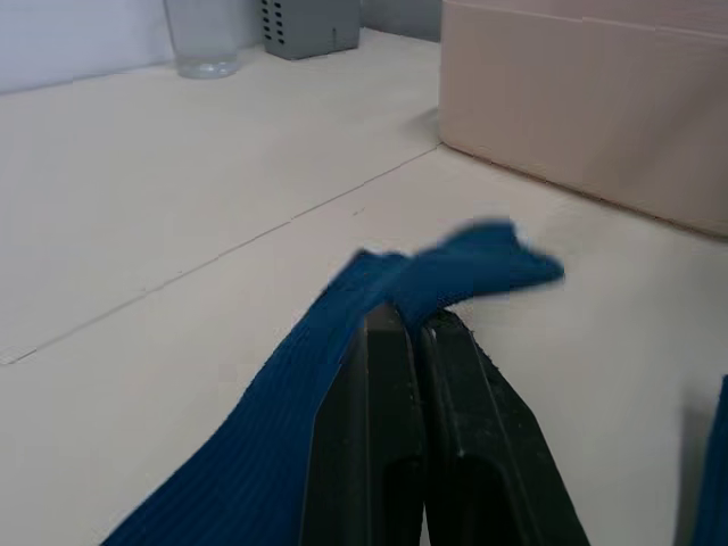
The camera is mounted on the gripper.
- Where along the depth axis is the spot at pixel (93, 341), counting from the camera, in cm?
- Roughly 20.2 centimeters.
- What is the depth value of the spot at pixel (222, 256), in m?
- Roughly 0.252 meters.
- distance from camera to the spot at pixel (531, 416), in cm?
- Roughly 6.4 centimeters.
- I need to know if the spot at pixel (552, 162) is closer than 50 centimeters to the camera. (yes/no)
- Yes.
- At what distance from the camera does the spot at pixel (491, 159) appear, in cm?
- Roughly 32.1 centimeters.
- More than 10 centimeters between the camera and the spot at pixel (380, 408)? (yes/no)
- No.
